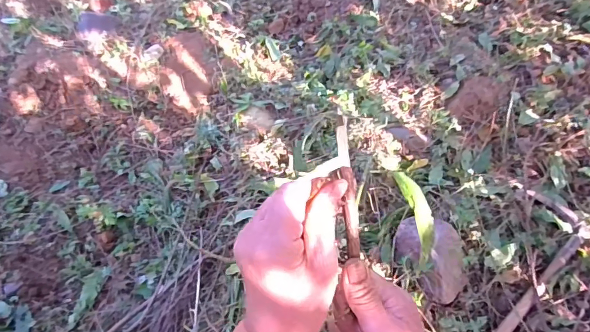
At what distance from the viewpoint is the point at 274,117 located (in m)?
1.177

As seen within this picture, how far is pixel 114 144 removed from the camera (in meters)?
1.227

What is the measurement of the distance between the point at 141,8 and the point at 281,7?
1.617 ft

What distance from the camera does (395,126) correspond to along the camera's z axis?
44.01 inches

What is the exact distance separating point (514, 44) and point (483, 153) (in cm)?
48.8

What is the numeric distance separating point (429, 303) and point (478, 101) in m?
0.588

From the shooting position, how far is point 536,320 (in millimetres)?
822

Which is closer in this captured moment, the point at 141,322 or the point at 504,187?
the point at 141,322

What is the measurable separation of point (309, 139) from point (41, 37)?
92.0 cm

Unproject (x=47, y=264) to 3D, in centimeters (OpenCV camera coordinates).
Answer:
(-61.4, 24.5, 106.3)

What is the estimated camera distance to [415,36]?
1409mm

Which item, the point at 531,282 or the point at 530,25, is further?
the point at 530,25

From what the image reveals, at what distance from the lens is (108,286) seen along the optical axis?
3.390ft

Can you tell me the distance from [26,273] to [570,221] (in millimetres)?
1295

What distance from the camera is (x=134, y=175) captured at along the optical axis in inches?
46.38

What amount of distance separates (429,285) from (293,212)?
26.38 inches

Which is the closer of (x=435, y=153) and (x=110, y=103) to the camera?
(x=435, y=153)

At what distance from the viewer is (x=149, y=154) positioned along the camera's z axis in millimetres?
1198

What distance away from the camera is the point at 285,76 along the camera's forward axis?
135.5cm

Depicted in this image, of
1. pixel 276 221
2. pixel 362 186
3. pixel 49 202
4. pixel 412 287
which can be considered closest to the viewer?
pixel 276 221

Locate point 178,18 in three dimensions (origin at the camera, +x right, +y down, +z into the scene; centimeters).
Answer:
(-39.6, -50.1, 145.4)

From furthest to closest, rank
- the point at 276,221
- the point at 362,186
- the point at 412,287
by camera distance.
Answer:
the point at 362,186
the point at 412,287
the point at 276,221

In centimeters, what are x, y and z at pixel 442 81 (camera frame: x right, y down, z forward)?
(41.8, -24.1, 121.9)
